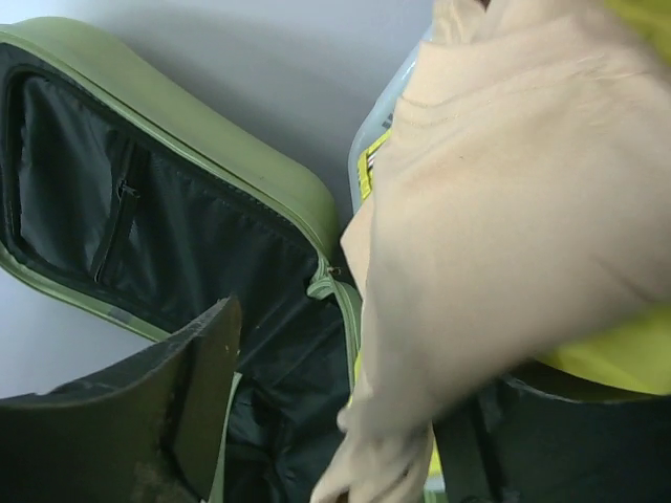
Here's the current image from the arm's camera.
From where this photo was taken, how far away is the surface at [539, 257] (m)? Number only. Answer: 0.079
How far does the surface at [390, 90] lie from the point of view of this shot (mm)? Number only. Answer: 418
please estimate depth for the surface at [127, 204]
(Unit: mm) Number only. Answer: 454
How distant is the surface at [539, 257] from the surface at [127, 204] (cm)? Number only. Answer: 46.5
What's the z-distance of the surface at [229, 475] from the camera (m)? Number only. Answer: 0.603
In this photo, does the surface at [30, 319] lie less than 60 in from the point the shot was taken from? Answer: Yes.
